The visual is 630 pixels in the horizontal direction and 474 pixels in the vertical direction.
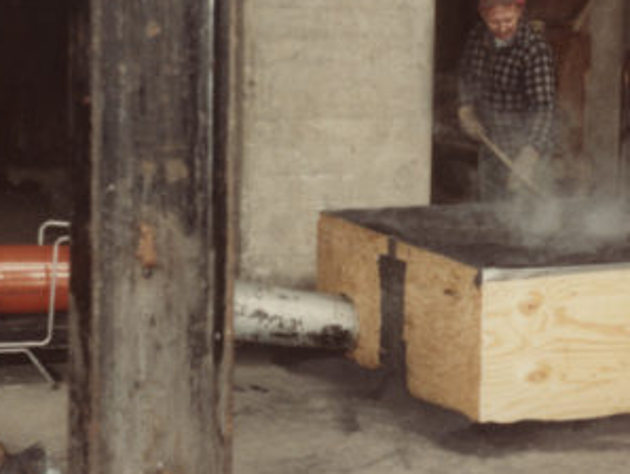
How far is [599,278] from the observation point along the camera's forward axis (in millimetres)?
5781

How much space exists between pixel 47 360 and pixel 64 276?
58cm

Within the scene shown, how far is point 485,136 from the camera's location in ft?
26.2

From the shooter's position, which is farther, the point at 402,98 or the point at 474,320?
the point at 402,98

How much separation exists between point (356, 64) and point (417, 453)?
9.64ft

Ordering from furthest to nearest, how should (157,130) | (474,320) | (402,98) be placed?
(402,98)
(474,320)
(157,130)

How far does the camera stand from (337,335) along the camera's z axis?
22.1 feet

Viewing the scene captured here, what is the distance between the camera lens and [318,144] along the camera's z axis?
26.3ft

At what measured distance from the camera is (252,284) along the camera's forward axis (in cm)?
687

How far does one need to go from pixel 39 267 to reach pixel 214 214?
288 cm

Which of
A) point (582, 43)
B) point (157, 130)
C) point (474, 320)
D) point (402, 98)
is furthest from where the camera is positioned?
point (582, 43)

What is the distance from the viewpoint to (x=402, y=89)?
812 cm

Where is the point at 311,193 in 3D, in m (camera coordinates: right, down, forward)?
(-0.02, -0.25, 8.06)

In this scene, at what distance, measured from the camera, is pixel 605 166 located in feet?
44.6

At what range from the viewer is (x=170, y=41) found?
3.83 meters

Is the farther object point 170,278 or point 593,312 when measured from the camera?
point 593,312

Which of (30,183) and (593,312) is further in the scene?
(30,183)

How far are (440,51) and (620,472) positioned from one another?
706 cm

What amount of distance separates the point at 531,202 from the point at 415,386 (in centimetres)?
165

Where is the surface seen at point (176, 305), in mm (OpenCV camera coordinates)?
(-387, 191, 3943)

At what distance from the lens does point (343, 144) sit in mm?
8050

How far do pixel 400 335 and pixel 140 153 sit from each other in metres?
2.71

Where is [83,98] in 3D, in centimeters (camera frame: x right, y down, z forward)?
(-63, -38, 380)
